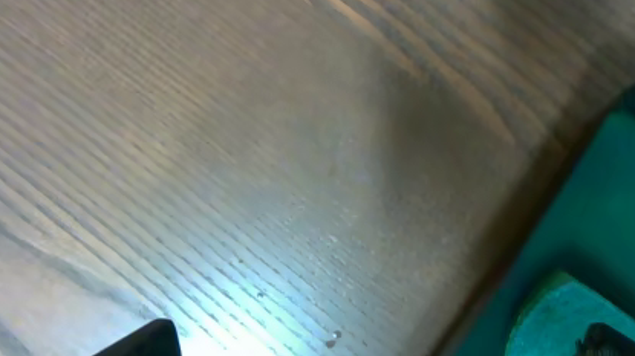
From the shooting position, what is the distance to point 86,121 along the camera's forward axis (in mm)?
280

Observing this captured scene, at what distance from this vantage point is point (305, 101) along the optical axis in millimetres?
270

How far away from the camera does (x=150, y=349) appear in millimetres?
88

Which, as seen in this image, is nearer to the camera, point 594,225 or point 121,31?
point 594,225

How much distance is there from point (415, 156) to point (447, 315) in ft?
0.281

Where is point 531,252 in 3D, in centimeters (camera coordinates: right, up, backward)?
(11.3, -4.0, -25.1)

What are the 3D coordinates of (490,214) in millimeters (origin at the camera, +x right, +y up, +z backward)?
(93, -20, -257)

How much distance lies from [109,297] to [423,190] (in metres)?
0.173

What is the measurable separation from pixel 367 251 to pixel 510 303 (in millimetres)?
79

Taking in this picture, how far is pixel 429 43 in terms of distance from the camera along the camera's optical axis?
0.875 ft

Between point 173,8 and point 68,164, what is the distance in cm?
10.0

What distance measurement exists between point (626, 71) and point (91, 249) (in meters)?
0.305

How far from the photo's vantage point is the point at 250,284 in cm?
26.6

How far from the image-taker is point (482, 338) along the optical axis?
0.250m

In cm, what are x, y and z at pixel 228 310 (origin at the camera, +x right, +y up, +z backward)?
(-4.5, -6.9, -26.6)

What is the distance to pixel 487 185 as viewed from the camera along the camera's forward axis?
0.848ft

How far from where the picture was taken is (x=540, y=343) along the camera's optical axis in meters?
0.225

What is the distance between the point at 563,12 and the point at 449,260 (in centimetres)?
15.2

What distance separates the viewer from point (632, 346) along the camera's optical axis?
0.249 ft

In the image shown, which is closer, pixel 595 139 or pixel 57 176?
pixel 595 139
